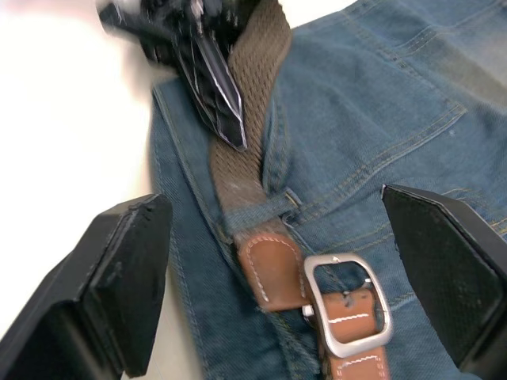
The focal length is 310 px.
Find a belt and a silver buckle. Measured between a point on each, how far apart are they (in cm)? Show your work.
Belt: at (280, 279), depth ≈ 13.1 cm
Silver buckle: at (342, 350), depth ≈ 11.7 cm
Gap across the image ≈ 3.2 cm
Depth gap = 13.1 − 11.7 = 1.4 cm
Total distance = √(gap across the image² + depth gap²) = √(3.2² + 1.4²) = 3.5 cm
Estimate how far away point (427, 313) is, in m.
0.078
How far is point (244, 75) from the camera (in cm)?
17.8
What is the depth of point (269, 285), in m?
0.128
